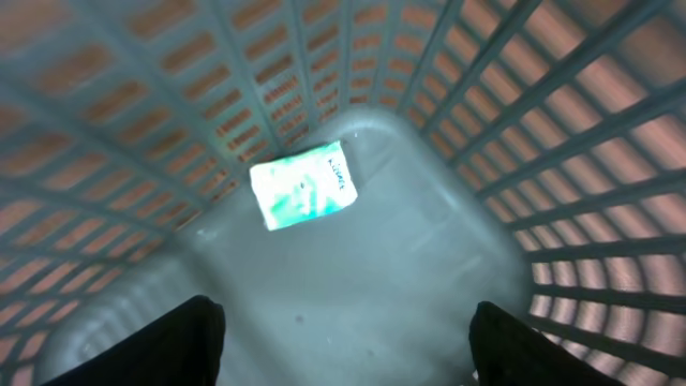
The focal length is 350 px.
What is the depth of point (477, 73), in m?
0.213
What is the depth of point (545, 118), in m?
0.193
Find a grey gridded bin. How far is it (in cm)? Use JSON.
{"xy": [163, 91], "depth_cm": 15.9}
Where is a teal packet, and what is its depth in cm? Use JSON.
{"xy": [303, 188], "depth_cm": 27.2}
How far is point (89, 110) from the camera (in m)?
0.142
